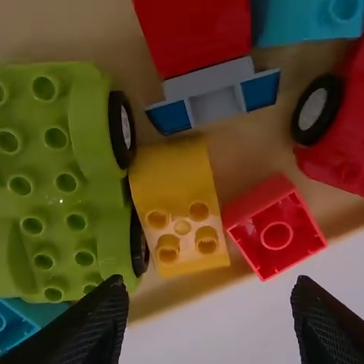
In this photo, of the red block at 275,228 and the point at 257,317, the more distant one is the point at 257,317.
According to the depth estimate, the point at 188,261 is 12.4cm from the camera.
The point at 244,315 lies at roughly 16.4cm from the camera.
